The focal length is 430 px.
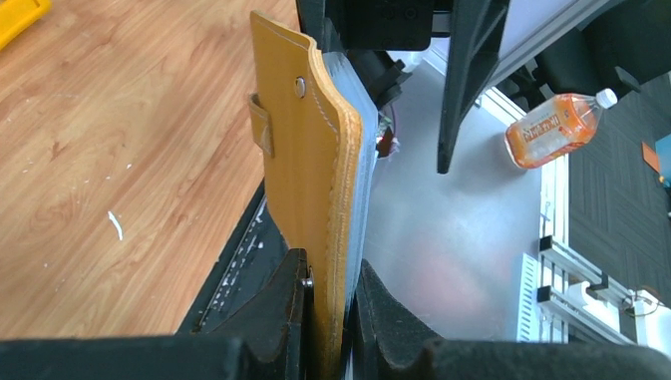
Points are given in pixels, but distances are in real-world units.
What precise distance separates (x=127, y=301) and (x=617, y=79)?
2.33 metres

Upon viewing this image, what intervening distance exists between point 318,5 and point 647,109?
4.77m

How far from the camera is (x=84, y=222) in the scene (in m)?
0.44

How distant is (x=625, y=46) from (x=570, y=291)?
6.523 ft

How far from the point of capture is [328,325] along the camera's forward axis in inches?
3.84

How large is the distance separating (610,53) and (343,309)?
8.861ft

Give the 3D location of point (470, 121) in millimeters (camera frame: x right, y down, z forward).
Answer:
(268, -136, 863)

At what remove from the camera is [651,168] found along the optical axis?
3442 millimetres

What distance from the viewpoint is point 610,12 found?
7.693 feet

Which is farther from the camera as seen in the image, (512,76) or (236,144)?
(512,76)

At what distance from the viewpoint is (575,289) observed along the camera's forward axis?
795 millimetres

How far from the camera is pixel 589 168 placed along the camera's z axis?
2.89 metres

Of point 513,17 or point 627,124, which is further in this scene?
point 627,124

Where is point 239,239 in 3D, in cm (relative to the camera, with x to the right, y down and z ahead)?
(-11.5, 6.0, 51.5)

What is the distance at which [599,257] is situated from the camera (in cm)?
250.6

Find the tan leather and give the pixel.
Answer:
(305, 164)

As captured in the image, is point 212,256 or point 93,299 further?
point 212,256

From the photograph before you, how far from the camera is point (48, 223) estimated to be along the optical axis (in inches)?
16.51
